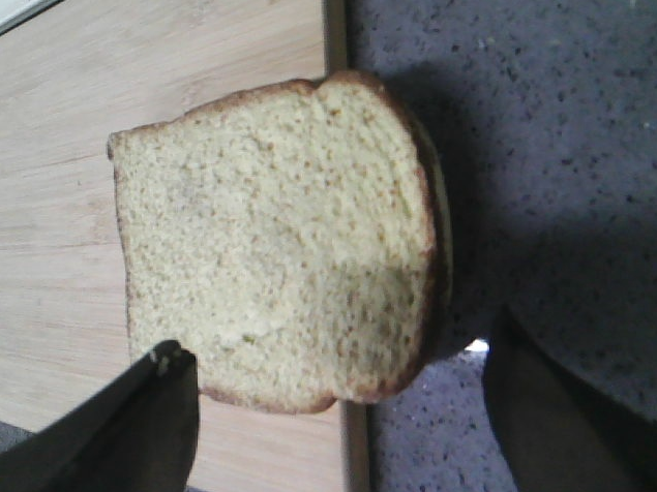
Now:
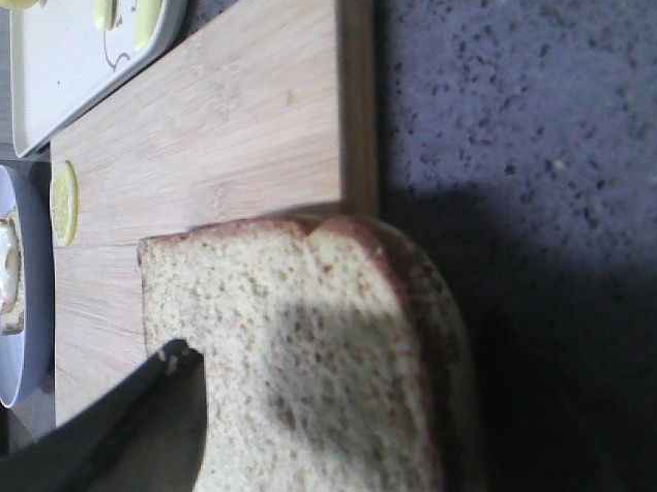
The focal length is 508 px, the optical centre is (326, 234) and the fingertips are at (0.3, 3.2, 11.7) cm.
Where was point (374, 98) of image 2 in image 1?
[345, 1]
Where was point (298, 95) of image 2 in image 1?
out of view
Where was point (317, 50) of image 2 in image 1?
out of view
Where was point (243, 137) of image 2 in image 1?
[219, 38]
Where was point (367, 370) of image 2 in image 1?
[372, 180]
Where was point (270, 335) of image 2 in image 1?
[278, 179]
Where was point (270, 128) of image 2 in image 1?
[251, 26]
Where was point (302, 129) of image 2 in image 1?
[286, 23]
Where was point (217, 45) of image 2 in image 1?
out of view
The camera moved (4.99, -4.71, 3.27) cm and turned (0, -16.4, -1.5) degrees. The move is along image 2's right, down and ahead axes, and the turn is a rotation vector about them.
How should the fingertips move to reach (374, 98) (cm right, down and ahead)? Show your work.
In image 1: (345, 1)
Lens distortion: small
Corrected for the turn = (345, 1) rotated by (0, 16.4, 1.5) degrees = (503, -9)
Parallax in x = 503 - 374 = 129 px
Pixels from centre = 503 - 326 = 177 px
Depth = (focal length * move right - pixels from centre * move ahead) / parallax = (508 * 4.99 - 177 * 3.27) / 129 = (2534.92 - 578.79) / 129 = 1956.13 / 129 = 15.2 cm
Right of the camera = (x - centre x) * depth / focal length = (374 - 326) * 15.2 / 508 = 1.4 cm
Down from the camera = (y - centre y) * depth / focal length = (98 - 234) * 15.2 / 508 = -4.1 cm
Offset = (right, down, depth) - fingertips = (1.4, -4.1, 15.2) - (0.3, 3.2, 11.7) = (1.1, -7.3, 3.5) cm
Between the fingers? no
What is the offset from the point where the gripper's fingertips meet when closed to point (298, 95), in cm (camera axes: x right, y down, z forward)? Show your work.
In image 1: out of view, so can't triangulate
Estimated depth ≈ 16.0 cm
Right of the camera = (x - centre x) * depth / focal length = (298 - 326) * 16.0 / 508 = -0.9 cm
Down from the camera = (y - centre y) * depth / focal length = (95 - 234) * 16.0 / 508 = -4.4 cm
Offset = (right, down, depth) - fingertips = (-0.9, -4.4, 16.0) - (0.3, 3.2, 11.7) = (-1.2, -7.6, 4.3) cm
Between the fingers? no
